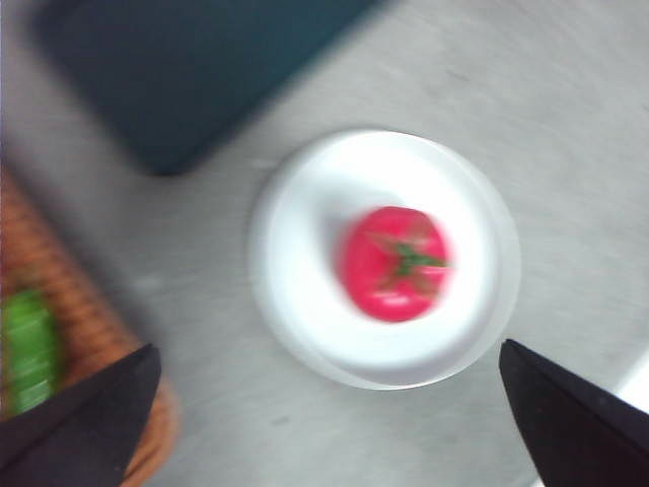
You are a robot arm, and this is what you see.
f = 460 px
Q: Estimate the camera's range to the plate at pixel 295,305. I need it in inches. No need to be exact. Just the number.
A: 13
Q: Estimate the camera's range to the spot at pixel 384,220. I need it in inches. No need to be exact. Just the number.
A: 11
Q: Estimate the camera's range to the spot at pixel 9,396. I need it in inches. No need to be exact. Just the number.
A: 11
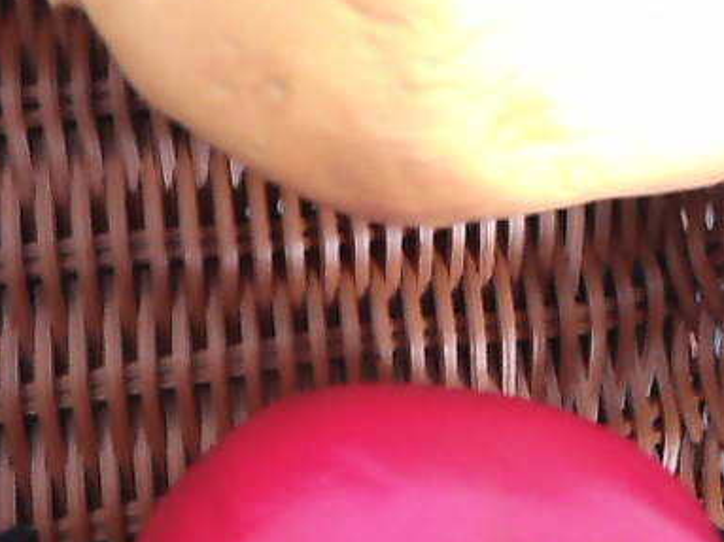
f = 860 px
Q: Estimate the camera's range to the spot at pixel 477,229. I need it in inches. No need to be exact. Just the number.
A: 6
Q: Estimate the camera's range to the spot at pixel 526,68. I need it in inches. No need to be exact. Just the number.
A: 3
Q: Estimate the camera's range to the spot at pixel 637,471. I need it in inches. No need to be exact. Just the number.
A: 3
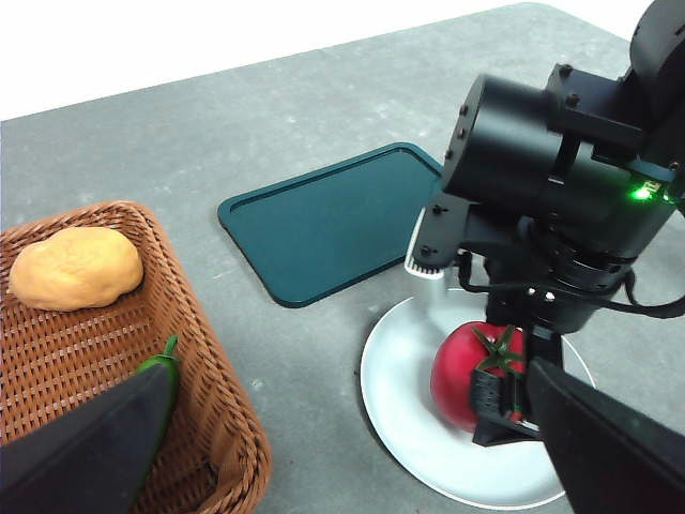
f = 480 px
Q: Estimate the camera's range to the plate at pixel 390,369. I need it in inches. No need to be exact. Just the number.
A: 16
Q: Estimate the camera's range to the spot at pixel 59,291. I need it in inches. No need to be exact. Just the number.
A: 14
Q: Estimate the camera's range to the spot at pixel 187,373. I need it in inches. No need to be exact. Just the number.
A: 14
